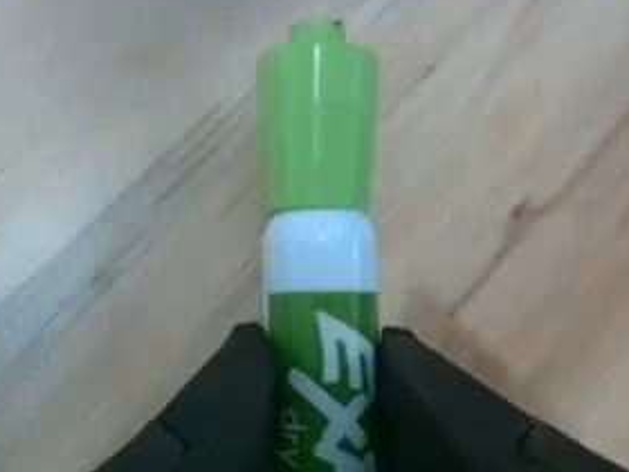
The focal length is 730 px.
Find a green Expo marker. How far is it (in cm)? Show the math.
Location: (320, 277)
Opposite edges: (267, 329), (377, 327)
Span in the image = sqrt((377 - 267)^2 + (329 - 327)^2) = 110 px
True span ≈ 1.5 cm
Depth = focal length * true span / span in the image = 730 * 1.5 / 110 = 10.0 cm
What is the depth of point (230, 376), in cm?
8.7
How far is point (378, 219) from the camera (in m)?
0.131
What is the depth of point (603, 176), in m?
0.138
